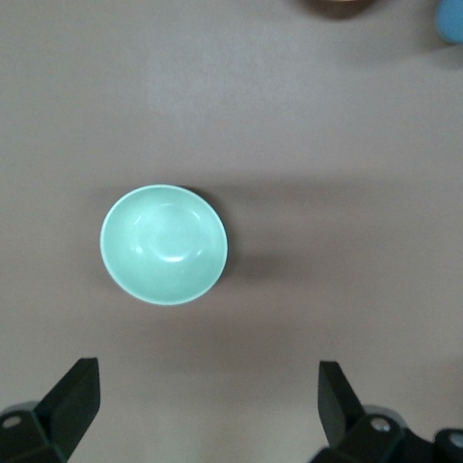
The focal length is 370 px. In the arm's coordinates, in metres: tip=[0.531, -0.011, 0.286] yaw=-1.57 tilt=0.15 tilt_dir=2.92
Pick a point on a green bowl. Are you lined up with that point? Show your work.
Green bowl: at (162, 240)
Going straight down, the gripper lands at: (232, 220)
Offset right in the picture ≈ -0.083 m
Offset up in the picture ≈ -0.021 m
Picture right, in the arm's axes = (cos(yaw), sin(yaw)) = (cos(-1.57), sin(-1.57)) = (0.001, -1.000)
Picture up, in the arm's axes = (-sin(yaw), cos(yaw)) = (1.000, 0.001)
Move = offset right * picture right + offset up * picture up = -0.083 * (0.001, -1.000) + (-0.021) * (1.000, 0.001) = (-0.021, 0.083) m
Goal = tip + move = (0.531, -0.011) + (-0.021, 0.083) = (0.510, 0.072) m
Distance to move = sqrt((-0.021)^2 + 0.083^2) = 0.086 m
Lined up (within 0.02 m)? 0.086 >= 0.02, so no
